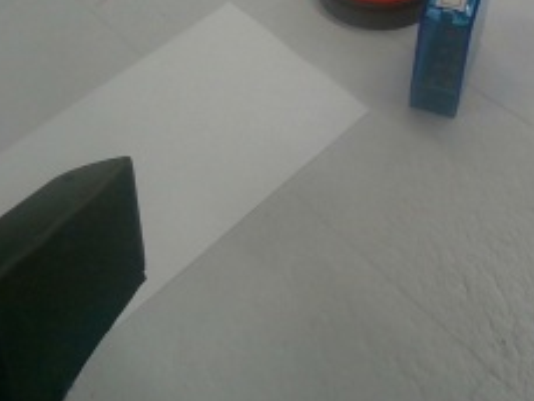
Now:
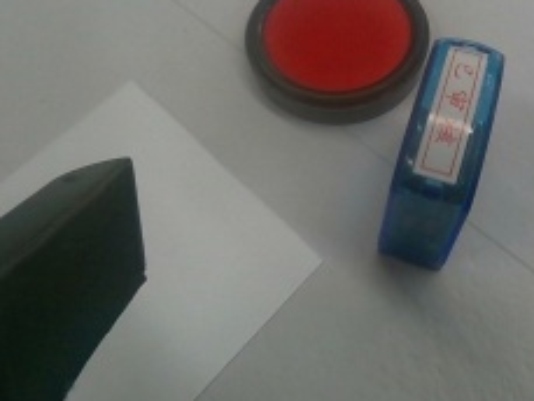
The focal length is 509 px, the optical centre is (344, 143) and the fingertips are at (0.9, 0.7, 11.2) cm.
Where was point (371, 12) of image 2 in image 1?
out of view
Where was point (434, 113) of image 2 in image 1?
out of view
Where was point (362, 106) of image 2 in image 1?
[399, 12]
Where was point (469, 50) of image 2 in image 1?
out of view
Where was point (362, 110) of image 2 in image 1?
[399, 15]
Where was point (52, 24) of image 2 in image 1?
out of view
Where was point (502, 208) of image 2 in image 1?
[500, 81]
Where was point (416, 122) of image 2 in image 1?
out of view
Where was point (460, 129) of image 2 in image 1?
out of view
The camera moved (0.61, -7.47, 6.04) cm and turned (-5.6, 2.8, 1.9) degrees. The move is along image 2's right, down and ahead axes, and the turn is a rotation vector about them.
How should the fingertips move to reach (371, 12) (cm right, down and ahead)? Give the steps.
In image 1: out of view, so can't triangulate
Estimated depth ≈ 19.5 cm
Right of the camera = (x - centre x) · depth / focal length = (371 - 344) · 19.5 / 509 = 1.0 cm
Down from the camera = (y - centre y) · depth / focal length = (12 - 143) · 19.5 / 509 = -5.0 cm
Offset = (right, down, depth) - fingertips = (1.0, -5.0, 19.5) - (0.9, 0.7, 11.2) = (0.1, -5.7, 8.3) cm
If I closed now, would that point be between the fingertips? no
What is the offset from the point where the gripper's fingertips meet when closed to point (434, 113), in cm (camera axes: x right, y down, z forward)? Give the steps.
In image 1: out of view, so can't triangulate
Estimated depth ≈ 12.0 cm
Right of the camera = (x - centre x) · depth / focal length = (434 - 344) · 12.0 / 509 = 2.1 cm
Down from the camera = (y - centre y) · depth / focal length = (113 - 143) · 12.0 / 509 = -0.7 cm
Offset = (right, down, depth) - fingertips = (2.1, -0.7, 12.0) - (0.9, 0.7, 11.2) = (1.2, -1.4, 0.8) cm
If I closed now, would that point be between the fingertips? maybe
